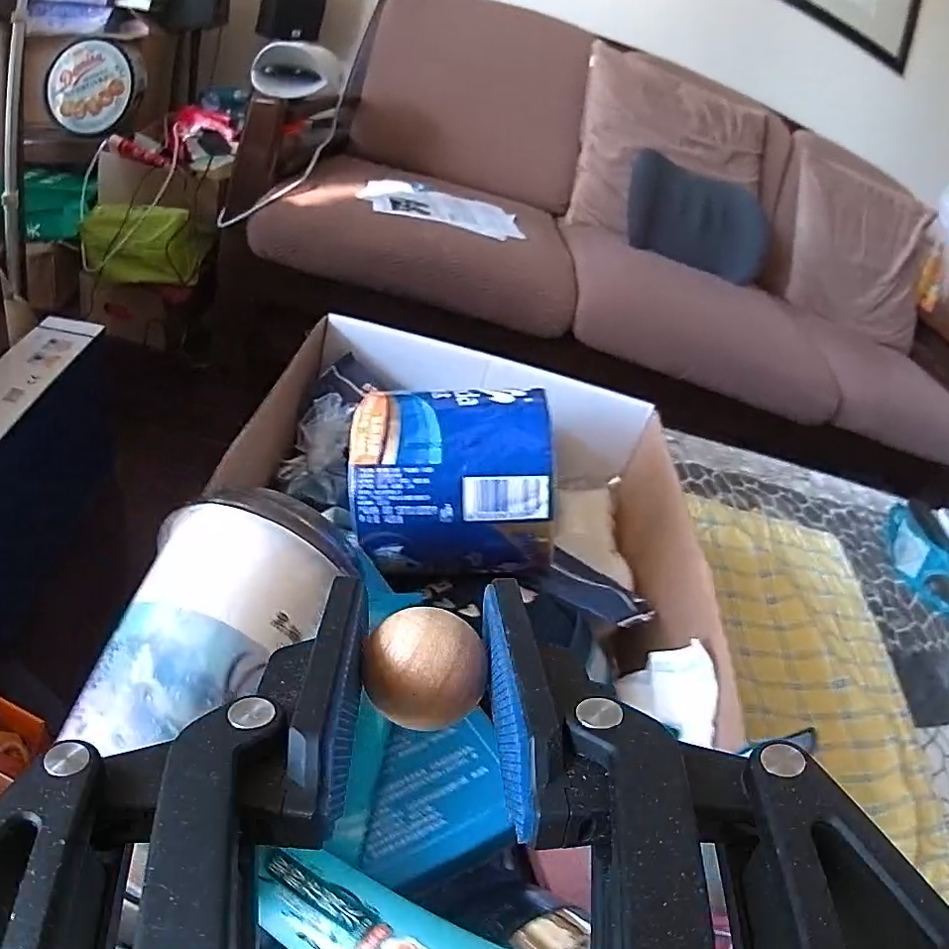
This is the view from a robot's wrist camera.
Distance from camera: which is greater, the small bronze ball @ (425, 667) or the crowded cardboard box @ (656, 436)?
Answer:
The crowded cardboard box
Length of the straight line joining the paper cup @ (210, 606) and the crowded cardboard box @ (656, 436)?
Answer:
~331 millimeters
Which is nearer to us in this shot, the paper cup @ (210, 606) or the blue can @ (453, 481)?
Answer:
The paper cup
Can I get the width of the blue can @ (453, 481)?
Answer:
~97 millimeters
